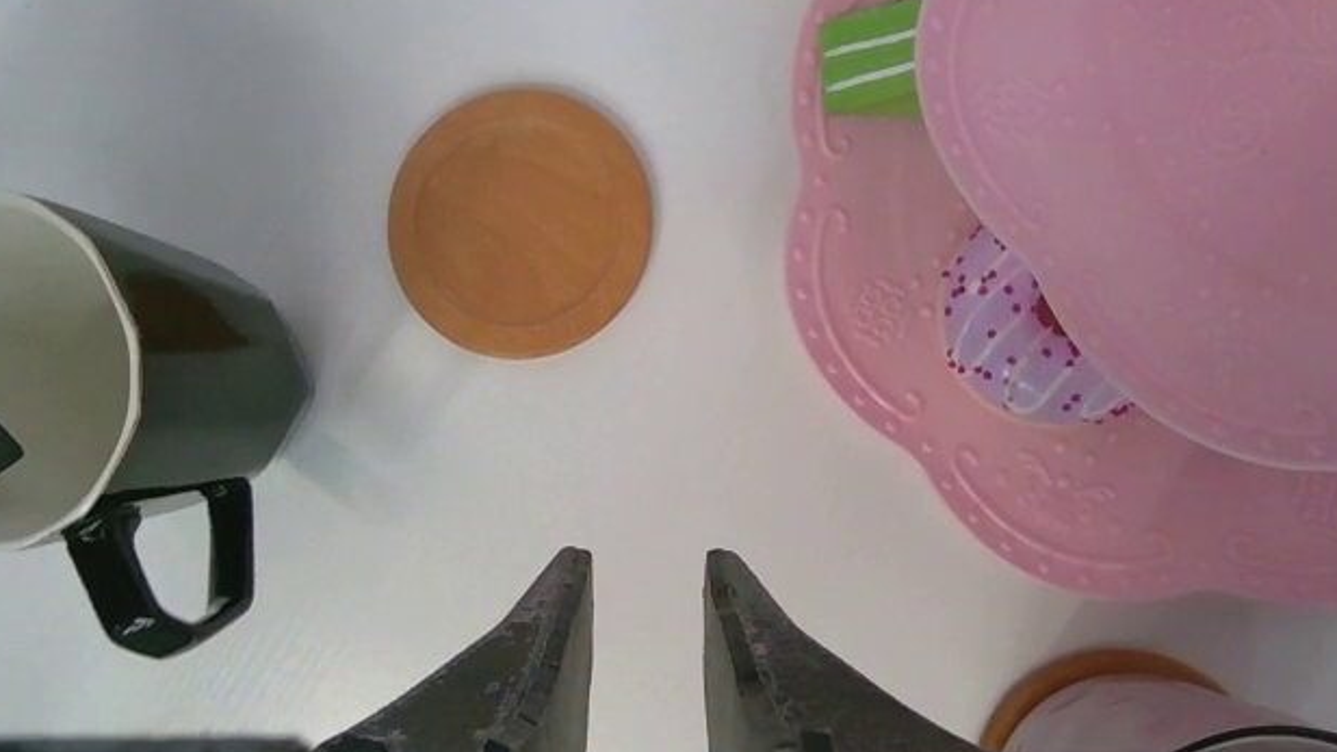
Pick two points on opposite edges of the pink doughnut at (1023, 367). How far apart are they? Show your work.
True size ≈ 5.6 cm
Edges: (951, 268), (1070, 423)
Apparent size = √((1070 - 951)² + (423 - 268)²) = 195 px
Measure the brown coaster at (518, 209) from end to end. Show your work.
True size ≈ 8.9 cm
Edges: (520, 89), (520, 356)
Apparent size = 356 - 89 = 267 px
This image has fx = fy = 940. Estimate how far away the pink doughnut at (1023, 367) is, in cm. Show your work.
Depth = focal length × true size / apparent size = 940 × 5.6 / 195 = 27.0 cm
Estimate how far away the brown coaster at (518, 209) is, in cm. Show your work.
Depth = focal length × true size / apparent size = 940 × 8.9 / 267 = 31.3 cm
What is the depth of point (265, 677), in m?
0.320
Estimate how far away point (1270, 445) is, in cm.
17.7
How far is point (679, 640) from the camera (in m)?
0.307
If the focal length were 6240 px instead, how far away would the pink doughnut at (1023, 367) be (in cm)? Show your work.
Depth = focal length × true size / apparent size = 6240 × 5.6 / 195 = 179.2 cm
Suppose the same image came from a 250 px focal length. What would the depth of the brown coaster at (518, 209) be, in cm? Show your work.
Depth = focal length × true size / apparent size = 250 × 8.9 / 267 = 8.3 cm
